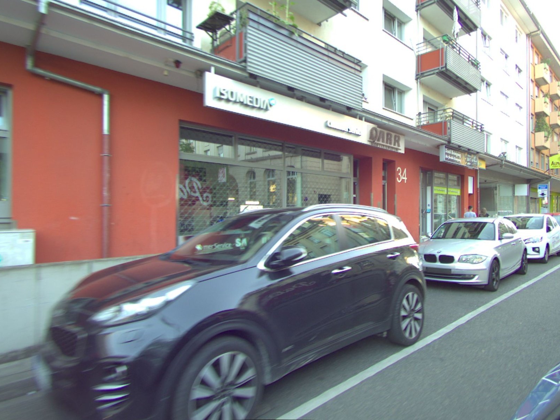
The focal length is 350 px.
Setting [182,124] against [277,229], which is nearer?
[277,229]

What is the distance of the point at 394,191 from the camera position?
1350cm

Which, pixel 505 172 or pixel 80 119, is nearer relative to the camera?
pixel 80 119

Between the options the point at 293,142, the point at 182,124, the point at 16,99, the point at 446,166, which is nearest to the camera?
the point at 16,99

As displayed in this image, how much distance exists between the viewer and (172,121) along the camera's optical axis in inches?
280

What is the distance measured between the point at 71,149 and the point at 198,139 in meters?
3.64

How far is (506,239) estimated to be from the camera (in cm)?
767

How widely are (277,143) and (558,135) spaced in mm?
38946

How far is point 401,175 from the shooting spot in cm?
1368

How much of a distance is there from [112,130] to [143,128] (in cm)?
58

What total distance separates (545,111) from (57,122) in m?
36.0

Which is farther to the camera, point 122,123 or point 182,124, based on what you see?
point 182,124

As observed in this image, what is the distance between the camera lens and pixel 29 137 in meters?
5.47

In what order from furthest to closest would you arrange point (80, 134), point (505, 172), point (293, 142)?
point (505, 172) > point (293, 142) > point (80, 134)

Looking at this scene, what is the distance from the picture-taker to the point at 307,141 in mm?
9900

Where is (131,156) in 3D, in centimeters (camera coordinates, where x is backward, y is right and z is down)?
(-655, -282, -97)

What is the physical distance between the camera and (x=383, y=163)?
13788mm

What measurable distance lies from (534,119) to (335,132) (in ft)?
89.8

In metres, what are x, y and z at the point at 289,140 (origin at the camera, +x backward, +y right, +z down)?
(-9.61, 0.27, -1.86)

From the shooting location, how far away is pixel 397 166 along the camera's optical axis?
13.5 m

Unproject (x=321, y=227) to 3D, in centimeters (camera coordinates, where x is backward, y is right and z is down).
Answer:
(-385, 46, 19)

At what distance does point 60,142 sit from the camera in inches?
227

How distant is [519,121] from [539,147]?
6128mm
